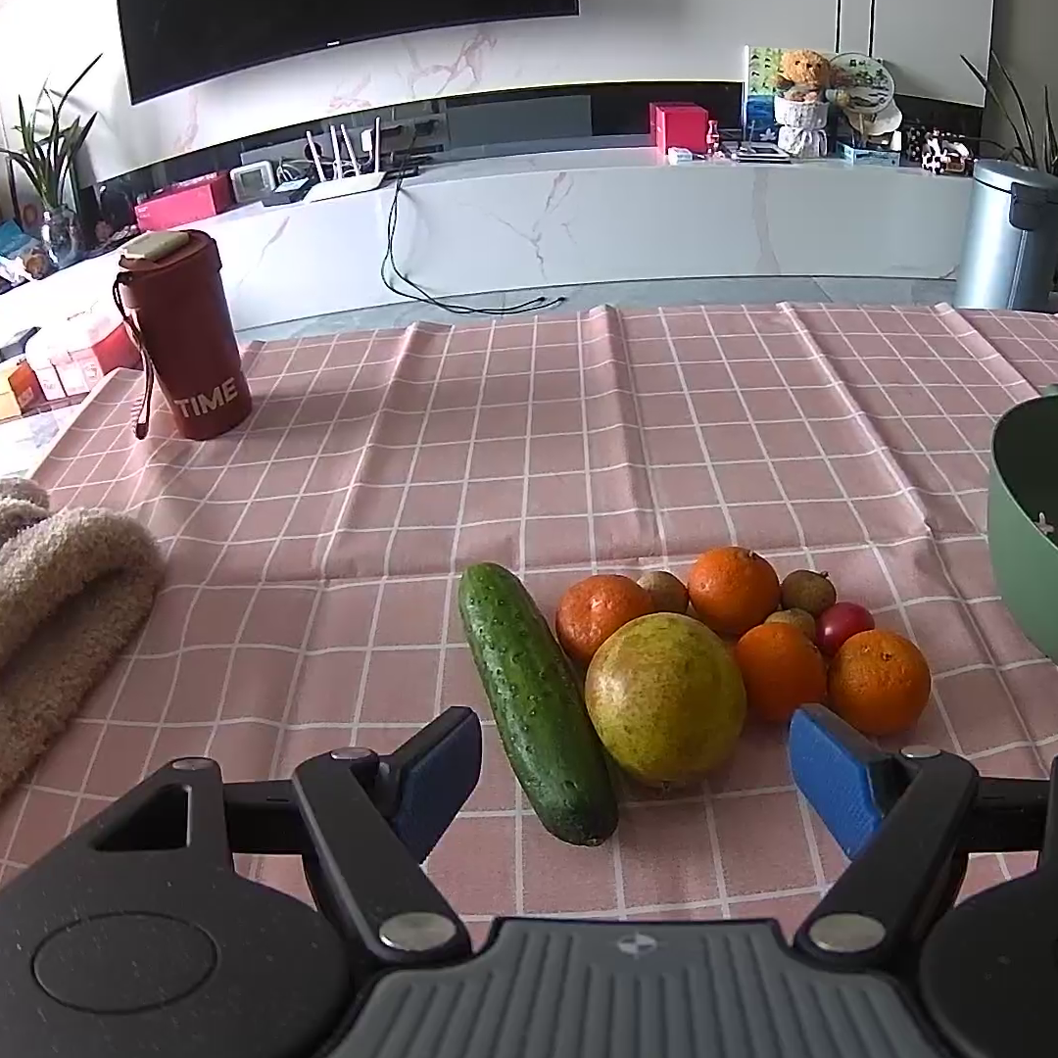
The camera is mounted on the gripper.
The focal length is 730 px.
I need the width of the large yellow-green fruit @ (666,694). 0.058m
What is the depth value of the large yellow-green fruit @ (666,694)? 0.260m
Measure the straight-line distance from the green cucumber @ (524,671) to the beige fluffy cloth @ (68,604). 0.278m
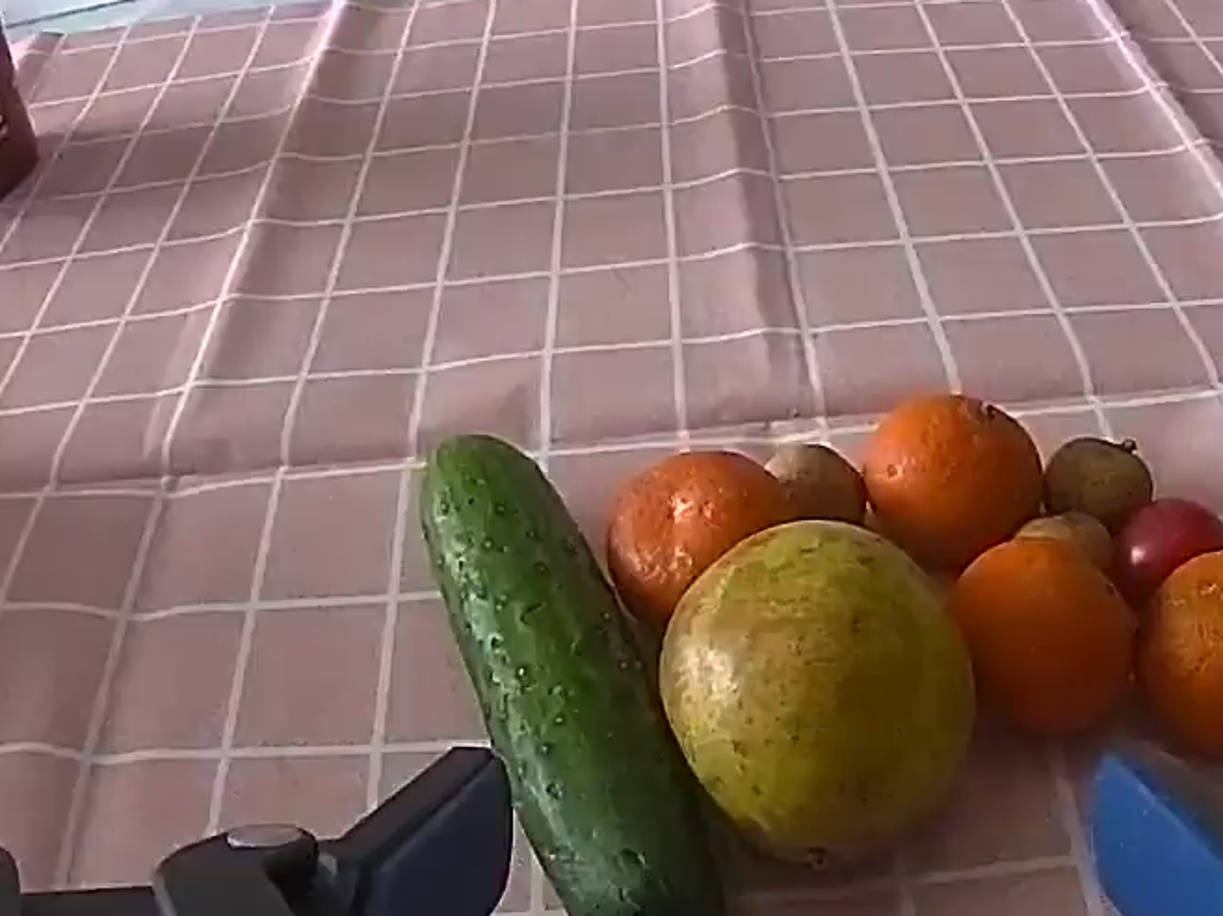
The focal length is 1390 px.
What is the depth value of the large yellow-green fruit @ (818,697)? 0.252m
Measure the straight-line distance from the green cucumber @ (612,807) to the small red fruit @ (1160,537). 0.147m
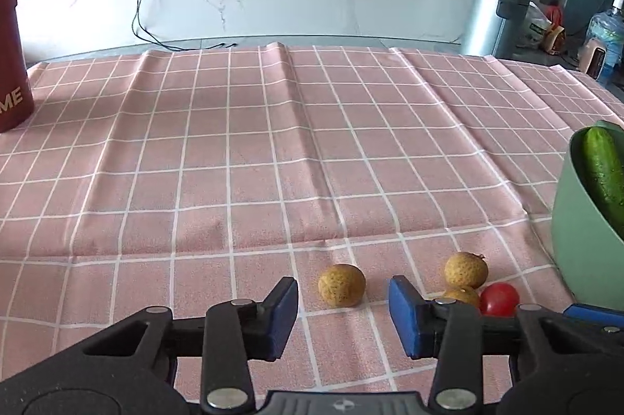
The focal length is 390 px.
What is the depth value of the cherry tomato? 0.216m
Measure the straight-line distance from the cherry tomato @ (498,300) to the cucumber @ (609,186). 0.128m
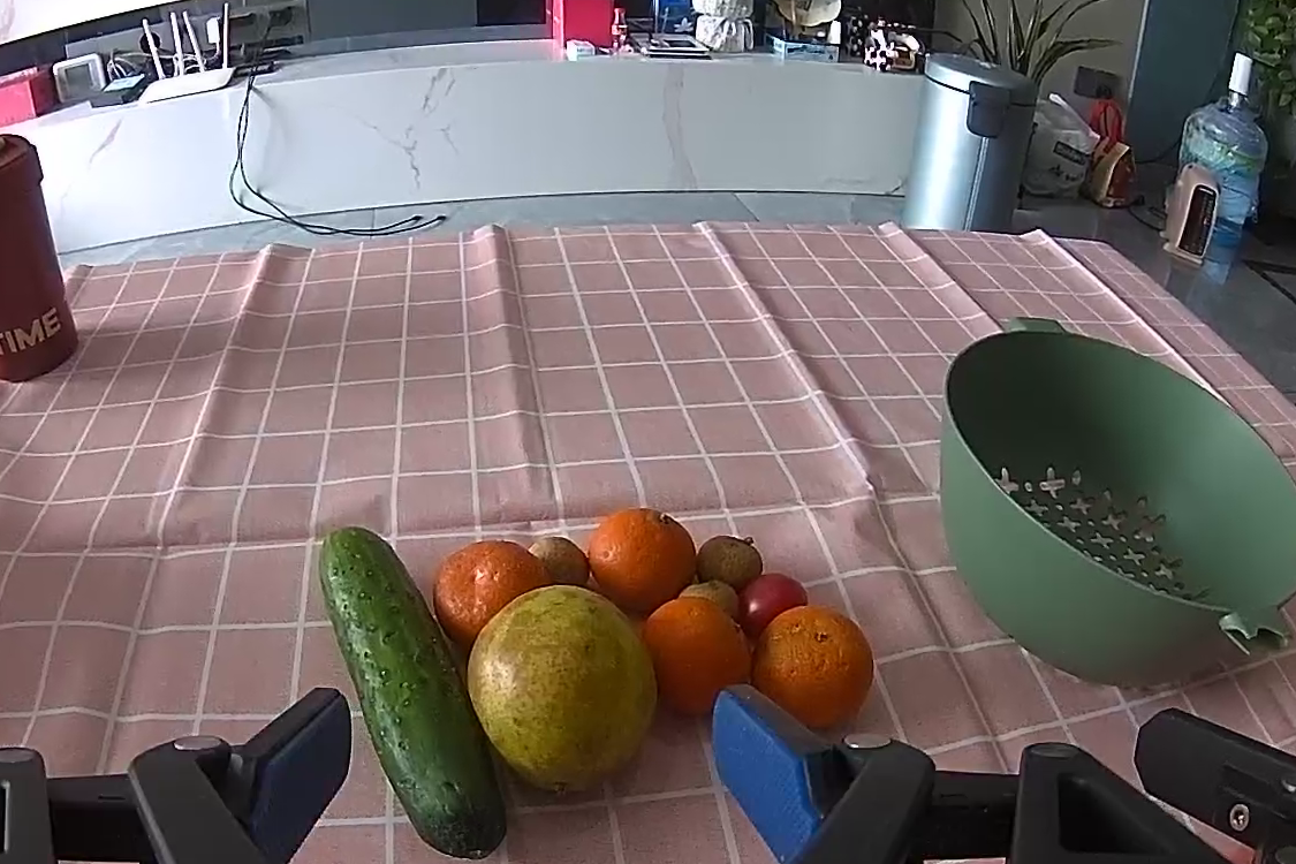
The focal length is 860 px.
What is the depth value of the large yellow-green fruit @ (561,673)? 0.261m
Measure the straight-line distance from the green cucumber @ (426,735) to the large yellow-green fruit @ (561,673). 0.050m
